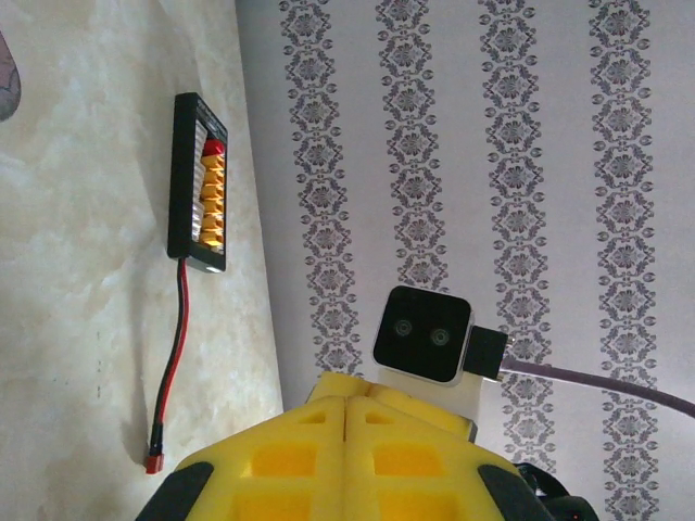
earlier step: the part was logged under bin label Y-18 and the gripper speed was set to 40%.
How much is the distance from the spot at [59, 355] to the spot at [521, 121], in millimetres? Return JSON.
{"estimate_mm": 569}
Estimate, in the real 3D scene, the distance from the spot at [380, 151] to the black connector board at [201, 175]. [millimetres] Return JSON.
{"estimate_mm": 304}
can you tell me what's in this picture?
a yellow gripper points at a patterned grey and a cream marbled surface, with a black board of yellow connectors and a small dual-lens device on a cable in view.
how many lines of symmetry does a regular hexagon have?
a regular hexagon has six lines of symmetry.
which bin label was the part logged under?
Y-18
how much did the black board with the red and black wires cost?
can't tell from the photo
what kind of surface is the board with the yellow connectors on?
the cream marbled one
